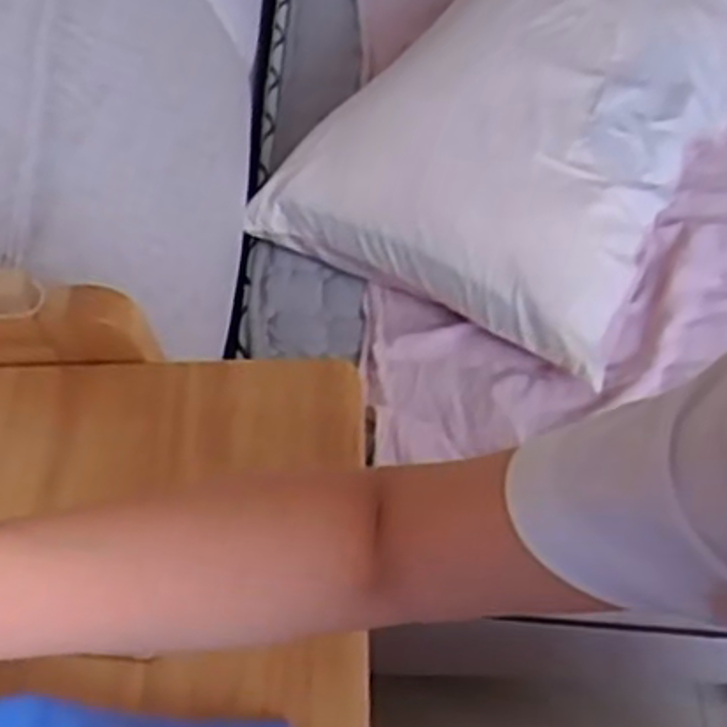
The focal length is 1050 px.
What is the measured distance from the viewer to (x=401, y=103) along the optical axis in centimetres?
111.6

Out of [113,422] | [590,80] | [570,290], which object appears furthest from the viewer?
[590,80]

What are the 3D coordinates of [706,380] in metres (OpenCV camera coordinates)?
(0.113, 0.006, 0.357)

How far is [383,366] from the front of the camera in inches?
40.96

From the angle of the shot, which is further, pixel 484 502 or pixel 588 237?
pixel 588 237

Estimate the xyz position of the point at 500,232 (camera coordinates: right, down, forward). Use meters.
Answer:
(0.130, -0.126, 1.020)

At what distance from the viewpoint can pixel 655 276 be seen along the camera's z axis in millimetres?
1110

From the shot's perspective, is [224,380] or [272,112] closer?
[224,380]

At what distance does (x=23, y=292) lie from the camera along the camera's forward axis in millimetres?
590

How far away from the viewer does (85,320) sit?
605 mm

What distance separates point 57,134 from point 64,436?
31.7 cm

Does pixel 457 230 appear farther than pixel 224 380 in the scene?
Yes

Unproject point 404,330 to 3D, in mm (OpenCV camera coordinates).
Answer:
(42, -33, 1074)

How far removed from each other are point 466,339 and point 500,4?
1.344ft

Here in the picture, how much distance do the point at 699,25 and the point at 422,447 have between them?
0.633 meters

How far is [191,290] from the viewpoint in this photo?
0.920 m

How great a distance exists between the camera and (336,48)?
1.383m

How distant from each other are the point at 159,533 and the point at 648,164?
0.859 metres

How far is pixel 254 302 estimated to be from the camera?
3.649 feet

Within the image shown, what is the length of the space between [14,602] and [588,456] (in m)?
0.205

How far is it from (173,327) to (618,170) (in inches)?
18.78

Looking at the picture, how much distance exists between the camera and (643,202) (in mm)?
1088

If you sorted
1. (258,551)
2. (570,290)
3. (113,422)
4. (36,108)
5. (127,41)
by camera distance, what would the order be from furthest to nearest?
(570,290), (127,41), (36,108), (113,422), (258,551)
